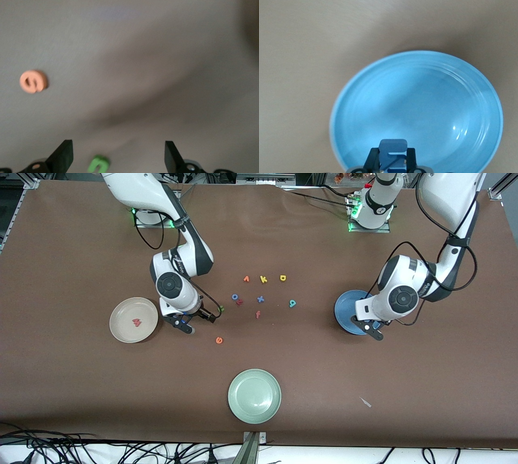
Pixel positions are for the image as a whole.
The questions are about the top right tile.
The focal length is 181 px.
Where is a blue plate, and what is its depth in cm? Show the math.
Location: (416, 111)
Endpoints: (333, 106), (503, 120)
Apparent size = √((503 - 333)² + (120 - 106)²) = 171 px
Physical size ≈ 18.8 cm
Distance = focal length × physical size / apparent size = 181 × 18.8 / 171 = 19.9 cm
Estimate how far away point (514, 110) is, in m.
0.23
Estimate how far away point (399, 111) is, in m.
0.22
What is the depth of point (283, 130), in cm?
22.9
